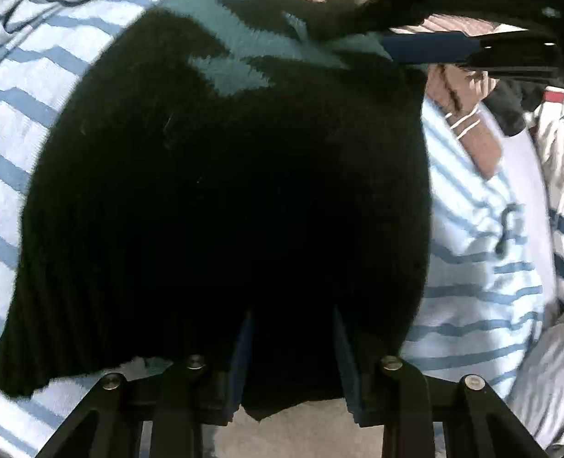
> Which sits further from the lens, the spot at (506, 90) or the spot at (77, 317)?
(a) the spot at (506, 90) (b) the spot at (77, 317)
a
> If I'm looking through this camera, how far away is the spot at (143, 191)?
(a) 5.1 in (b) 2.9 in
a
> Along the viewing direction, how far away is the thick black knit sweater at (222, 207)?
(a) 1.9 in (b) 9.1 in (c) 3.2 in (d) 5.4 in
d
> Which is closest to the camera between the spot at (480, 30) and the spot at (125, 192)?
(a) the spot at (480, 30) (b) the spot at (125, 192)
b
> Estimate depth: the spot at (99, 93).
(a) 2.4 in (b) 4.8 in
b
> Need depth of the spot at (219, 377) from the camera.
(a) 5.8 in (b) 3.1 in (c) 10.8 in
b
> What is the direct line distance between the spot at (506, 90) and the thick black knit sweater at (222, 207)?
(a) 5.2 in (b) 2.7 in (c) 10.1 in (d) 19.5 in
d
